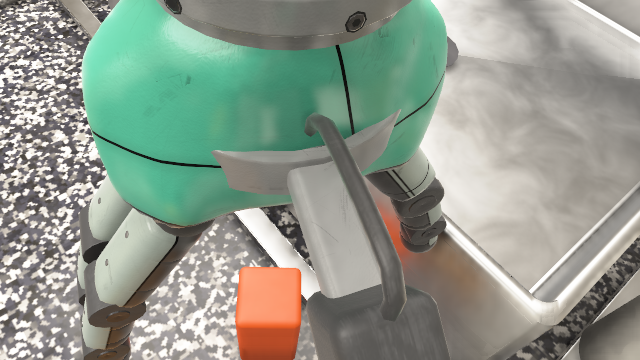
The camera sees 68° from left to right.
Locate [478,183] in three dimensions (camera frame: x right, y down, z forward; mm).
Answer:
(142, 3, 429)

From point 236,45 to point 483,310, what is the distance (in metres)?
0.214

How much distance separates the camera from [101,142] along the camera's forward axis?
106 millimetres

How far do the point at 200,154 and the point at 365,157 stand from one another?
3.7cm

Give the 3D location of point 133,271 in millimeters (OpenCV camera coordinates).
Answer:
(-53, 26, 136)

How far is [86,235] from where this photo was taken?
161 mm

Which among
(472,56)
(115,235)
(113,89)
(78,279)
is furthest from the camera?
(472,56)

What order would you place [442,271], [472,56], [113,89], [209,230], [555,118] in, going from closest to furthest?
[113,89] → [442,271] → [209,230] → [555,118] → [472,56]

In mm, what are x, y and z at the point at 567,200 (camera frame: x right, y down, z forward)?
(221, 18, 427)

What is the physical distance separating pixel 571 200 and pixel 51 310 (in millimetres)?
431

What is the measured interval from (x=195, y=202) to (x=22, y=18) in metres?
0.533

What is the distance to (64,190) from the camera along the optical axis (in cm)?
39.6

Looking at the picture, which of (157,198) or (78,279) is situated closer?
(157,198)

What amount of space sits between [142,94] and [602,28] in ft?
2.132

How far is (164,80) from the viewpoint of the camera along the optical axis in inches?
3.61

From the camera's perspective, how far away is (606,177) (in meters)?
0.447

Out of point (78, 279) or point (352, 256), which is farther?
point (78, 279)

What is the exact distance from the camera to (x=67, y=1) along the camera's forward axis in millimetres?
522

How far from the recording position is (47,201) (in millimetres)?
389

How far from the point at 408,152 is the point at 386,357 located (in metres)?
0.068

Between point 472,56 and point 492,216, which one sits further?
point 472,56

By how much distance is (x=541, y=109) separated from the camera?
494 mm

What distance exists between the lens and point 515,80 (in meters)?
0.517
